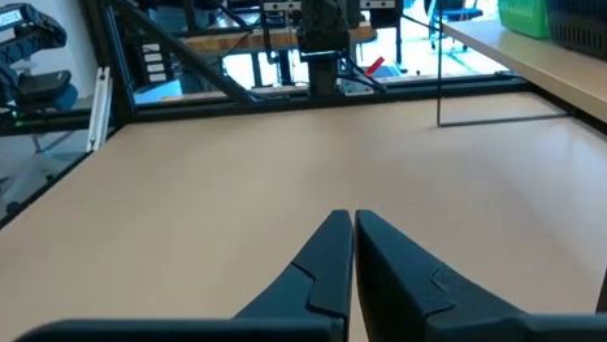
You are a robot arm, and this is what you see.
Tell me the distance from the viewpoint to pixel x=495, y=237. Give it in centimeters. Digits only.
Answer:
38.1
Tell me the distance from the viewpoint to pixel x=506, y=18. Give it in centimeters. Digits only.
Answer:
45.9
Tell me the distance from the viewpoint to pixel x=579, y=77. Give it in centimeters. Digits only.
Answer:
29.3
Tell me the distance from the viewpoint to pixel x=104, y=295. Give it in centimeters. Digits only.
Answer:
36.4
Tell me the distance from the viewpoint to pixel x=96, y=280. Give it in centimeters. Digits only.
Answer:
38.2
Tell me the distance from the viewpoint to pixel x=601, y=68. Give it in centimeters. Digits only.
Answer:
30.0
